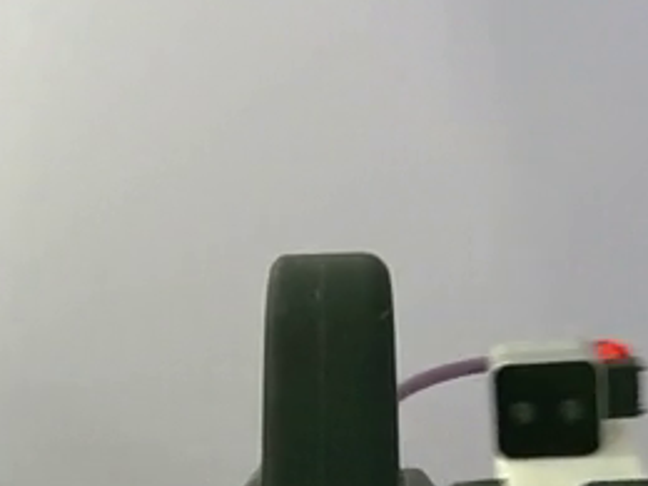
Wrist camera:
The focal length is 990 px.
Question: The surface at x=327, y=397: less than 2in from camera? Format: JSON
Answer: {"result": false}

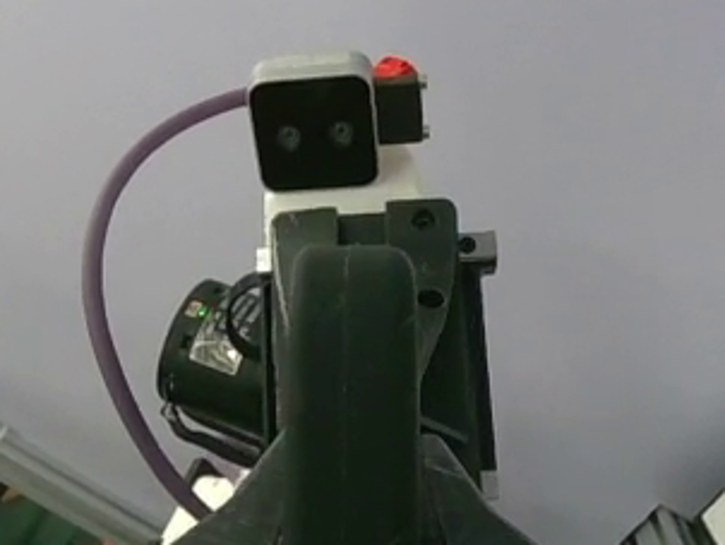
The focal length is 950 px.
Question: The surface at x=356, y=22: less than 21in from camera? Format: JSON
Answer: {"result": false}

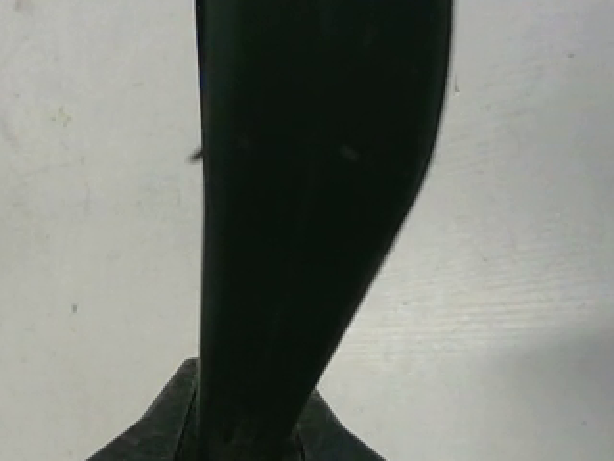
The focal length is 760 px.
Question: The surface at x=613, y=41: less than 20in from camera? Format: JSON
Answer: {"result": true}

